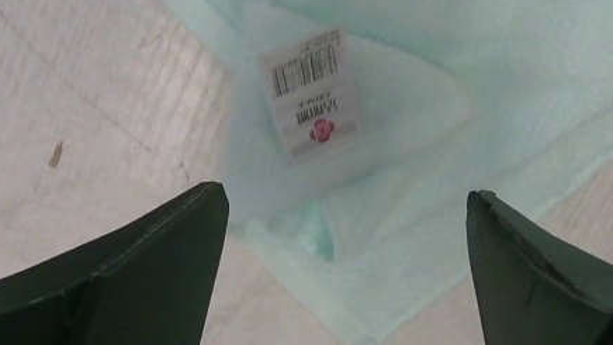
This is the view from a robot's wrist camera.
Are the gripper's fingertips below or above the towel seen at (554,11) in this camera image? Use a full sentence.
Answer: In the camera image, the gripper's fingertips are below the towel seen at (554,11).
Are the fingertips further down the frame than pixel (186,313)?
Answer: No.
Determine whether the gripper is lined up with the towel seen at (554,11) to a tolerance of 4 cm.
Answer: No
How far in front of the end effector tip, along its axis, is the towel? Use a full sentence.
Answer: Ignoring sideways offset, the towel is ahead of the fingertips along the gripper's pointing direction by 11.0 cm.
